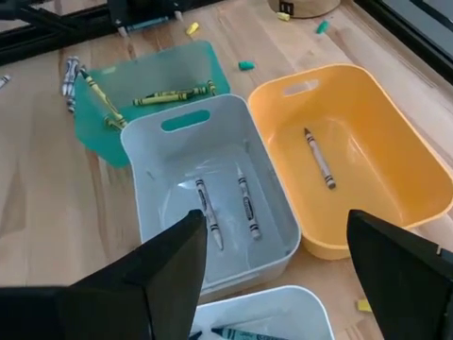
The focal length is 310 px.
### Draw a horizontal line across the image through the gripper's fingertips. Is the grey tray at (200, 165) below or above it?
Above.

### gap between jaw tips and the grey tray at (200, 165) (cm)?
28.6 cm.

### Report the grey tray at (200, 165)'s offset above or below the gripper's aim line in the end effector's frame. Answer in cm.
7.5 cm down.

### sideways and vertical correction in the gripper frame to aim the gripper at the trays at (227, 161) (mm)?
43 mm left, then 71 mm down.

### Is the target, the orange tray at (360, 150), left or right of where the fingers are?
Right.

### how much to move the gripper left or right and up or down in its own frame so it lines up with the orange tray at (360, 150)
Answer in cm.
12.1 cm right, then 5.5 cm down.

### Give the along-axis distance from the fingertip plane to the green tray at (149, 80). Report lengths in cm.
36.4 cm.

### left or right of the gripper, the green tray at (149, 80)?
Left.

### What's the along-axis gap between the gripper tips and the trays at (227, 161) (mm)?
268 mm.

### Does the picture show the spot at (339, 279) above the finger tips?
No.

